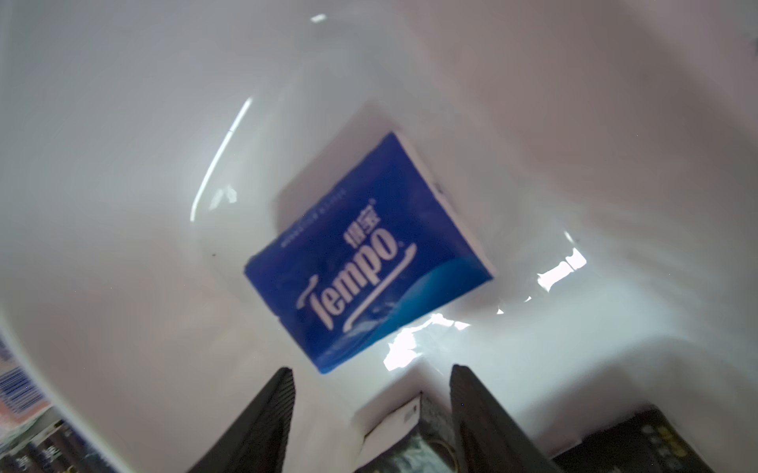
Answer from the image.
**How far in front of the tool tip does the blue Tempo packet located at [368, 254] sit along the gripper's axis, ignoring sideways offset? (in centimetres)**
1.2

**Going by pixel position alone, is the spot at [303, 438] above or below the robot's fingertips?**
below

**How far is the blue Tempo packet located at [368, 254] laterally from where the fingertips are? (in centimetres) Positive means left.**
+0.2

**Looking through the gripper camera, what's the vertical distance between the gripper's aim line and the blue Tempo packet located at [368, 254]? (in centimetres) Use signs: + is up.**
+4.3

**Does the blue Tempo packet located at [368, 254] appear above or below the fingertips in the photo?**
above

